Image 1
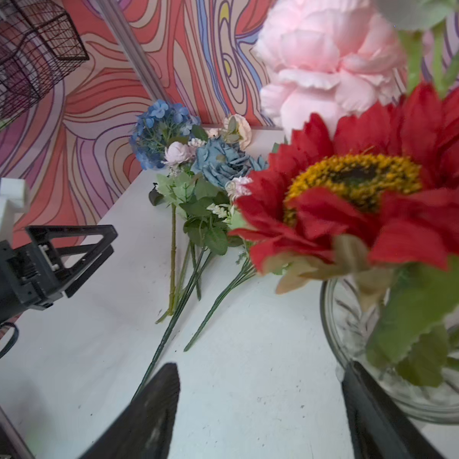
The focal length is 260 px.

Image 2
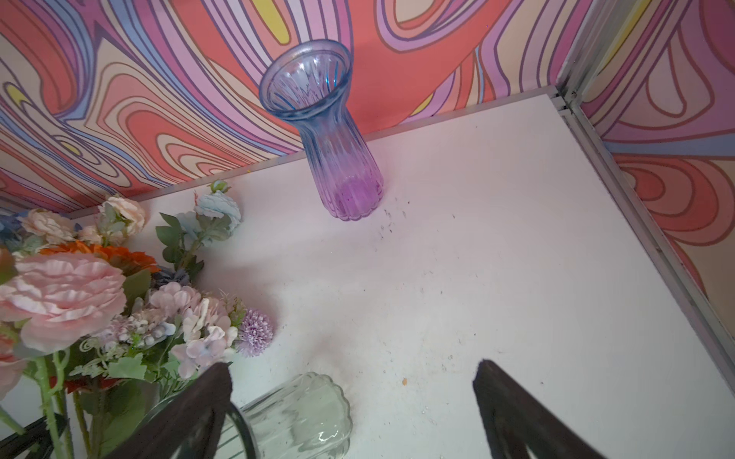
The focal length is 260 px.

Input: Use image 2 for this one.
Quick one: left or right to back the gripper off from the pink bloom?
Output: right
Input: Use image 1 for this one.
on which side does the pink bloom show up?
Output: right
